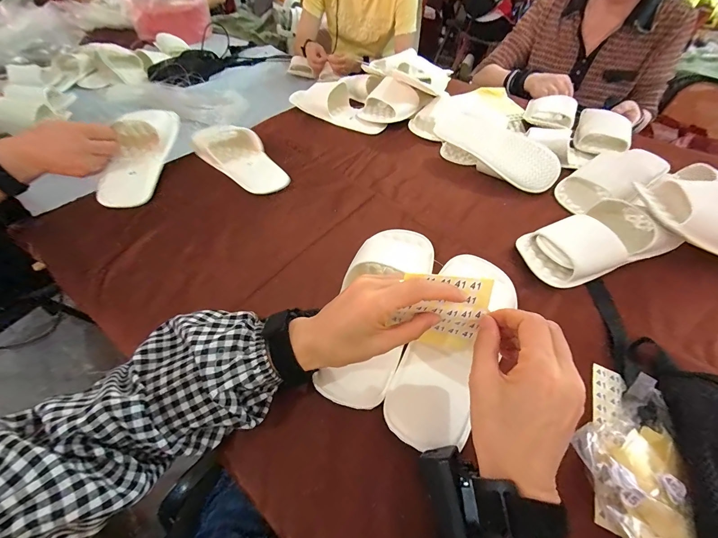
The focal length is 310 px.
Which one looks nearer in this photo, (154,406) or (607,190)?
(154,406)

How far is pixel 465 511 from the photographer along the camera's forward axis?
0.746 ft

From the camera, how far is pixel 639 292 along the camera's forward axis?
422mm

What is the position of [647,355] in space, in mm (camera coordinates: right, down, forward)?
(325, 97, 347)

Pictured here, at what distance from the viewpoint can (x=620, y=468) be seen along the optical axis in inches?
9.89

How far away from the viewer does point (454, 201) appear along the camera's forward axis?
0.538 meters

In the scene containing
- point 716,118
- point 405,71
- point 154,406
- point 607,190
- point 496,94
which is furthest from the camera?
point 716,118

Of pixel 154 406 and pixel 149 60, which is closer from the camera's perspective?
pixel 154 406

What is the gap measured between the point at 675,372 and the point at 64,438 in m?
0.564

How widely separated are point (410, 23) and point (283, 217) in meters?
1.033

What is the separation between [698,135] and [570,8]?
58.9 centimetres

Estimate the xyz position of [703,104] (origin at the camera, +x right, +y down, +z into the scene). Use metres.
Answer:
(1.632, -0.781, 1.459)

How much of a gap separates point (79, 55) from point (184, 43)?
1.012 ft

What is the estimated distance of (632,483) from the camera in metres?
0.246

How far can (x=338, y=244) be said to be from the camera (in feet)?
1.522

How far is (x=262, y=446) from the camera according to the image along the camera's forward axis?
29.8 cm

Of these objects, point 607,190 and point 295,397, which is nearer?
point 295,397

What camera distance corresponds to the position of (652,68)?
0.807m

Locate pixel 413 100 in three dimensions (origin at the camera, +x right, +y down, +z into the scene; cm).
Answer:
(12.0, -37.0, 67.8)

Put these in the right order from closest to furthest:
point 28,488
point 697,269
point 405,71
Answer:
point 28,488
point 697,269
point 405,71

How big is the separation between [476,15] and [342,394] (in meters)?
2.694

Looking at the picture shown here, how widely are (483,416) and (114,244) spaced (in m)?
0.721

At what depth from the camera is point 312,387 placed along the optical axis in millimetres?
314
